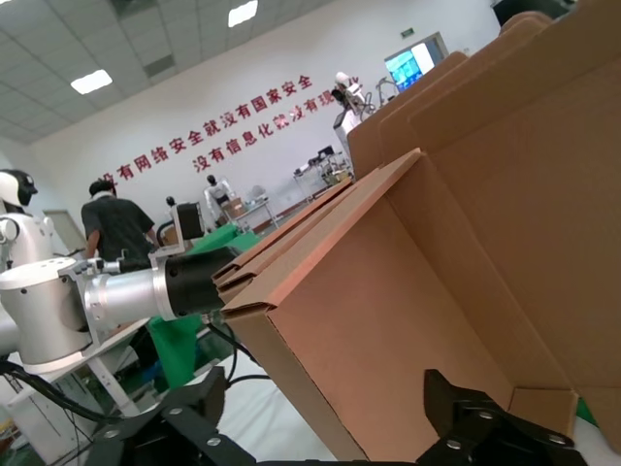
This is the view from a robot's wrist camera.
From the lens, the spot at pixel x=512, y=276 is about 0.3 metres away.
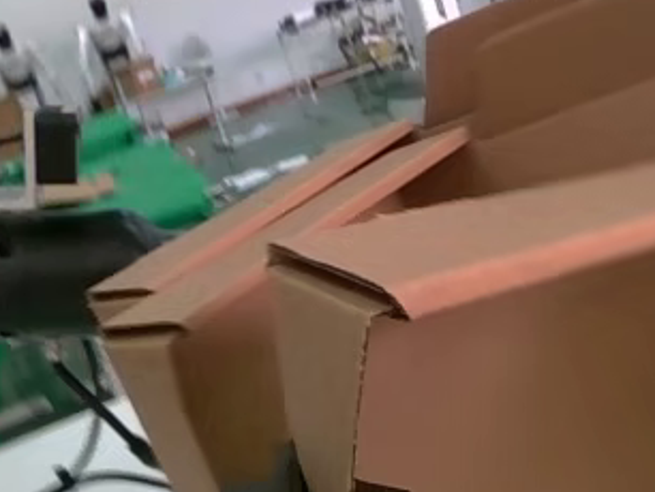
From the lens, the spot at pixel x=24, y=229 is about 0.5 metres away.
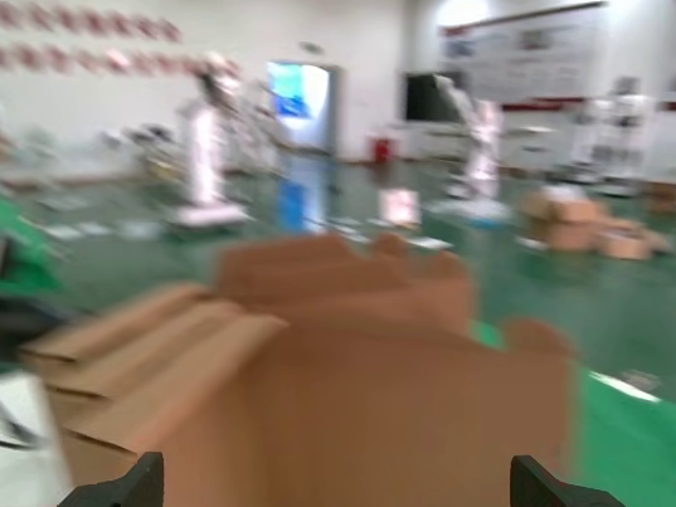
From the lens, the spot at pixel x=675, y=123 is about 4.4 metres away.
